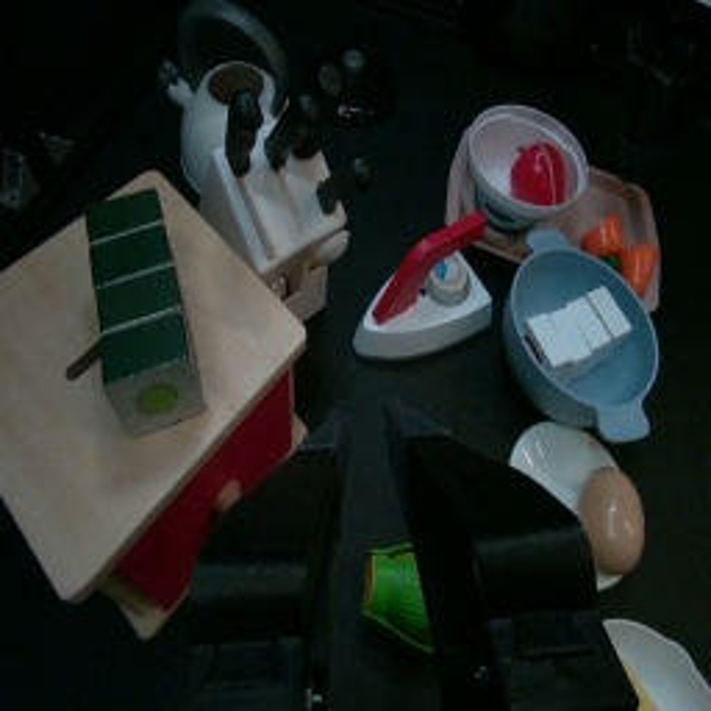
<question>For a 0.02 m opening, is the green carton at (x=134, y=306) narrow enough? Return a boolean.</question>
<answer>false</answer>
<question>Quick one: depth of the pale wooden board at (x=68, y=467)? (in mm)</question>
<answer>210</answer>
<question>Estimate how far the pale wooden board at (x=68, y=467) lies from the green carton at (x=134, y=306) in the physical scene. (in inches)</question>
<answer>2.7</answer>
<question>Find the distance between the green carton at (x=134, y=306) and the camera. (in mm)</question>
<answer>202</answer>
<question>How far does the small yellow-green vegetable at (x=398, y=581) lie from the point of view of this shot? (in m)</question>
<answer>0.263</answer>
